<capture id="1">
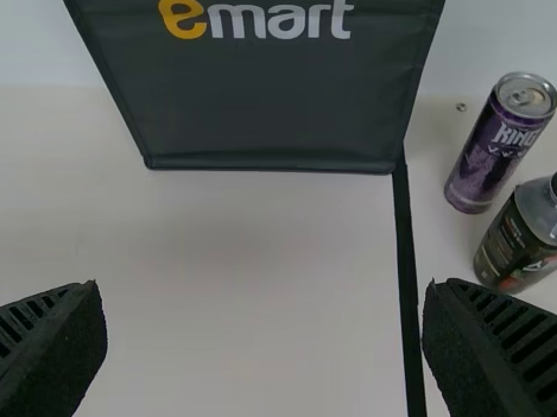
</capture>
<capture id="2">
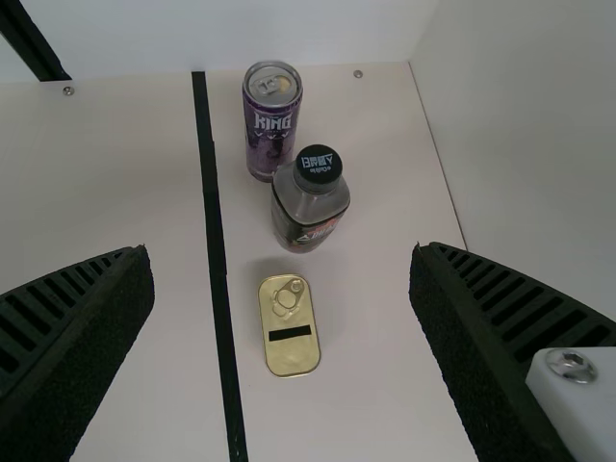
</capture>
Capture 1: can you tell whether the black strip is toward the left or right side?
right
